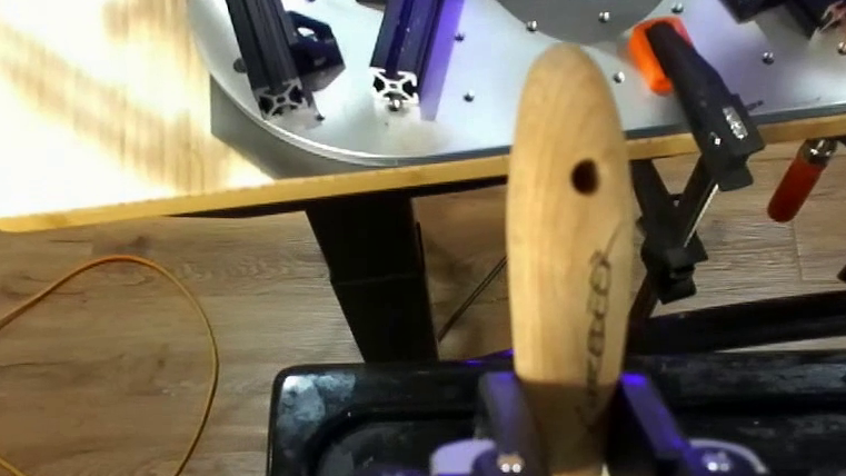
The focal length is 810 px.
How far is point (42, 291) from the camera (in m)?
1.442
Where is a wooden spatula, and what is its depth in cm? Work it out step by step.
Position in the image: (570, 210)
Edge pixels: (509, 282), (631, 289)
Size in pixels = √((631 - 509)² + (289 - 282)²) = 122 px
Physical size ≈ 2.4 cm
Distance = focal length · physical size / size in pixels = 810 · 2.4 / 122 = 15.9 cm
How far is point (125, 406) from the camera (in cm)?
135.9
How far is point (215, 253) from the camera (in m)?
1.446
